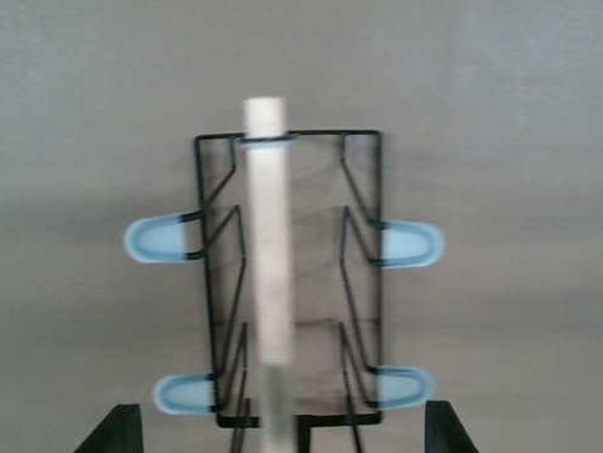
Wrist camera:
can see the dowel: Yes
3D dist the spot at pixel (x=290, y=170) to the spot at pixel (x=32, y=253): 0.20m
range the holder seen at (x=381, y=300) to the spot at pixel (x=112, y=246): 0.21m
